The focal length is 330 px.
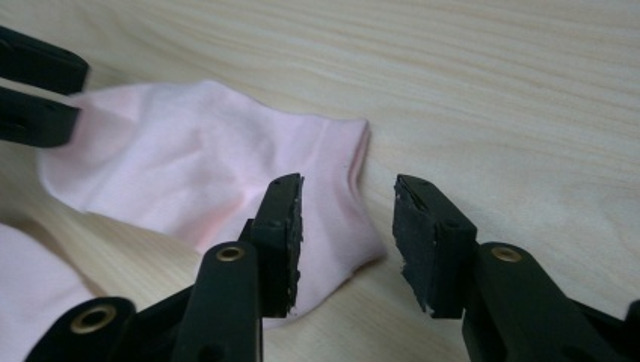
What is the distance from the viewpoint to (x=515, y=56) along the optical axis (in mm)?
148

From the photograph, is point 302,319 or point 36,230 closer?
point 302,319

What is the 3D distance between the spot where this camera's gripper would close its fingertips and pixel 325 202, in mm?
18

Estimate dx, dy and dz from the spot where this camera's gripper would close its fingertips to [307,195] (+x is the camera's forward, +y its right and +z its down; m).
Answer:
(0.021, -0.014, -0.001)

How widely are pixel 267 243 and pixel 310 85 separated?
0.388 ft

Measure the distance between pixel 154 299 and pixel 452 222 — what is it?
0.131 meters

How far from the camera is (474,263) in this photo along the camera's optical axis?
70 millimetres

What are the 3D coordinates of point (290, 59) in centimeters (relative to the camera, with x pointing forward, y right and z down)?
(18.1, -1.6, -6.7)

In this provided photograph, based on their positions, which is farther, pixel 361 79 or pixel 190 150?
pixel 361 79

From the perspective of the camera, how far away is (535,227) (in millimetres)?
118

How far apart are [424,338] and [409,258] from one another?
0.140 feet

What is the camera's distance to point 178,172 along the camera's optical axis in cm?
13.6

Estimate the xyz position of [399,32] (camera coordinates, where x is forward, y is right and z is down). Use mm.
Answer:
(170, 41, -77)

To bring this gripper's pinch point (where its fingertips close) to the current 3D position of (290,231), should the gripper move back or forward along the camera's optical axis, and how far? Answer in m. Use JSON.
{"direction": "back", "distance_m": 0.039}

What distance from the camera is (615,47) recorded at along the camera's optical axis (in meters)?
0.138

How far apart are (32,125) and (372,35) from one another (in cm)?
16.5

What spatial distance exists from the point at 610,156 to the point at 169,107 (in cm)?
18.3

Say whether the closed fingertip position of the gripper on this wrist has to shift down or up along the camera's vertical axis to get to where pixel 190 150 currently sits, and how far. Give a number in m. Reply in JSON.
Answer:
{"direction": "up", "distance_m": 0.019}

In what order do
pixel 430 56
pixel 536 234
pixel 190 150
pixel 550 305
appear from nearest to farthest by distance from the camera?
pixel 550 305, pixel 536 234, pixel 190 150, pixel 430 56

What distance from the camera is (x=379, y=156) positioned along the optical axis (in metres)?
0.145

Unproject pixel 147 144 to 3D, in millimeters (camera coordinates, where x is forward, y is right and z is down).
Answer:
(143, -75, -16)

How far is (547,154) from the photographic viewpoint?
0.127m

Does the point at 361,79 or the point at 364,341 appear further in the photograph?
the point at 361,79

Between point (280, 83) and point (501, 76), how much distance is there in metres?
0.107

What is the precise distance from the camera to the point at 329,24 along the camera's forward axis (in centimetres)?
18.4

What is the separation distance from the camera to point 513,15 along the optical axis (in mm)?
157

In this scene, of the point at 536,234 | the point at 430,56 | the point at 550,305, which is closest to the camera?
the point at 550,305
